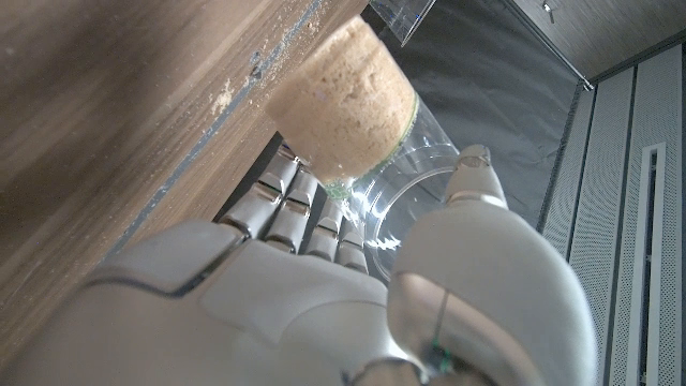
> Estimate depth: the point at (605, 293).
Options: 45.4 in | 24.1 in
45.4 in
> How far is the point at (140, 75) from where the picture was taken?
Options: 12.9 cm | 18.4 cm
12.9 cm
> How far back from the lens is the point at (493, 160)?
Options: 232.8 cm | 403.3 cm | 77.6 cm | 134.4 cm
77.6 cm
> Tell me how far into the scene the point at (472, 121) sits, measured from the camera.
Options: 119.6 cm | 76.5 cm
76.5 cm
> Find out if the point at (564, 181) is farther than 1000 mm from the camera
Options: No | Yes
Yes
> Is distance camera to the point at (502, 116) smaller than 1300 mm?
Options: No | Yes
Yes
